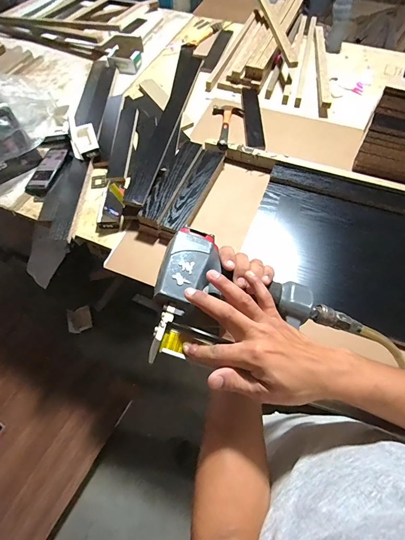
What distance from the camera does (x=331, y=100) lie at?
3.283ft

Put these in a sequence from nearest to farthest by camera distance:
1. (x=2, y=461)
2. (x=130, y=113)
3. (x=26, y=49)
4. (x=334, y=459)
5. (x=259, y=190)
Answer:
(x=334, y=459) → (x=259, y=190) → (x=130, y=113) → (x=2, y=461) → (x=26, y=49)

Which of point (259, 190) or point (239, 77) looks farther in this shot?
point (239, 77)

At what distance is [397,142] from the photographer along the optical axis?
771 millimetres

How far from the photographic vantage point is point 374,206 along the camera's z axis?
78.4cm

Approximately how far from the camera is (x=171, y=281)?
0.350 meters

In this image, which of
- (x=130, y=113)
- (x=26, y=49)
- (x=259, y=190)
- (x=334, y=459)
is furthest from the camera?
(x=26, y=49)

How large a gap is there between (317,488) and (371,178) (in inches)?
30.86

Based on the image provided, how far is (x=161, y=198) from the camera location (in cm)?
77.6

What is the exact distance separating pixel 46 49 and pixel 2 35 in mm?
187

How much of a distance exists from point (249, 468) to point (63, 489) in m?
1.192

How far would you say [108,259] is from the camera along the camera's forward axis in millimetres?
766

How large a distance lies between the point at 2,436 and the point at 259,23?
194.4 centimetres

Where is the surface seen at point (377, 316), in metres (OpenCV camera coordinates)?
(0.470, 0.125, 0.818)

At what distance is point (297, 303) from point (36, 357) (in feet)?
4.591

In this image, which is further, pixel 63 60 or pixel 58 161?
pixel 63 60

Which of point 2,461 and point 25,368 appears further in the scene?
point 25,368

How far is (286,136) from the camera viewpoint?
1084mm

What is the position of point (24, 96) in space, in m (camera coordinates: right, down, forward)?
(-0.487, -0.474, 0.835)

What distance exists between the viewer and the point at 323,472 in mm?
286

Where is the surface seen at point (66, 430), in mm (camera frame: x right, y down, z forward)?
(-540, 637, 1210)

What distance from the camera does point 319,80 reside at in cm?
109.1

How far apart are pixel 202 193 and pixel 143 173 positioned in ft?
0.544
